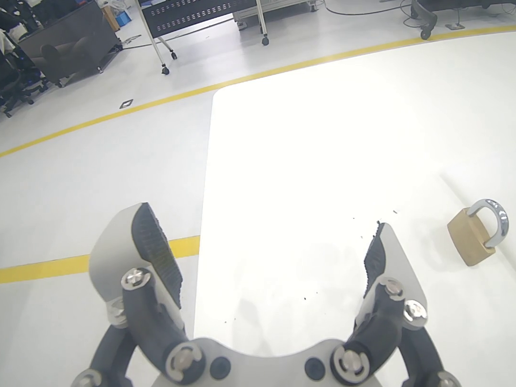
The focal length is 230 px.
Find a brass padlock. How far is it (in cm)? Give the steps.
Location: (472, 241)
Opposite edges: (467, 208), (494, 252)
Apparent size = sqrt((494 - 467)^2 + (252 - 208)^2) = 52 px
Physical size: about 4.2 cm
Depth = focal length * physical size / apparent size = 230 * 4.2 / 52 = 18.6 cm
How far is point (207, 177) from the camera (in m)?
0.33
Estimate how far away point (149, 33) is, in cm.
203.4
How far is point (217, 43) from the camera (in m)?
2.46
